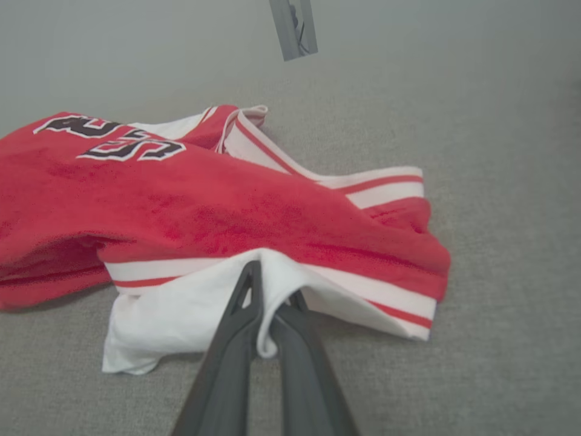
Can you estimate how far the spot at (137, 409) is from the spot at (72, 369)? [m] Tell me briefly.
Around 0.046 metres.
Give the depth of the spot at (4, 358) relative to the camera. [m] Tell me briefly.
I'd say 0.144 metres.
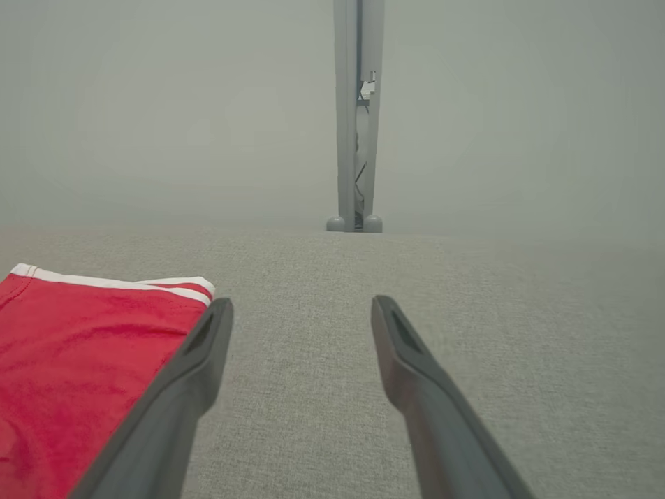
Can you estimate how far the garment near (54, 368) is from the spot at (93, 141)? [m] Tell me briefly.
Around 0.657 metres.
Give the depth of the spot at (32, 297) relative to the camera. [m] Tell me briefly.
I'd say 0.225 metres.
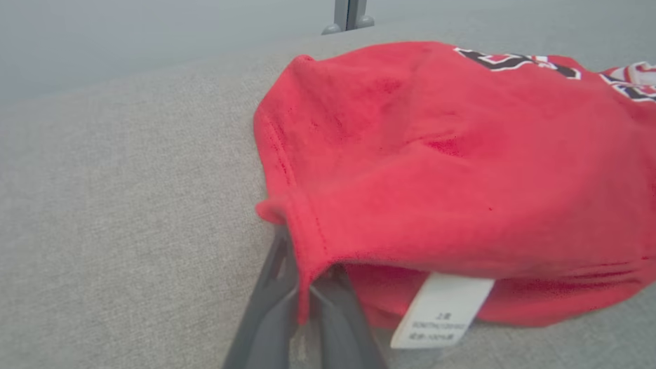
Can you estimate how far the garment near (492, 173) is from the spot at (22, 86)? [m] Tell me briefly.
Around 0.660 metres.
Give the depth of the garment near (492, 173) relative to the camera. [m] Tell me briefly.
I'd say 0.126 metres.
